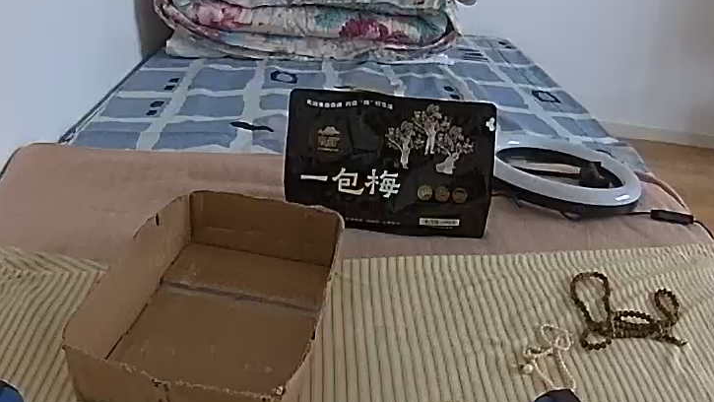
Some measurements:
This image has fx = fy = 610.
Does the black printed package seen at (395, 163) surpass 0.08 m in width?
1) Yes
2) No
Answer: 1
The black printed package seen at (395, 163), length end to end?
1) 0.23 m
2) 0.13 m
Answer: 1
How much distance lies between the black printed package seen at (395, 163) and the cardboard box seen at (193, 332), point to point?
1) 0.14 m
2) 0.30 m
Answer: 2
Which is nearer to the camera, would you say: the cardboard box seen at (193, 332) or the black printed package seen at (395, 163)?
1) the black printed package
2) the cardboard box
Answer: 2
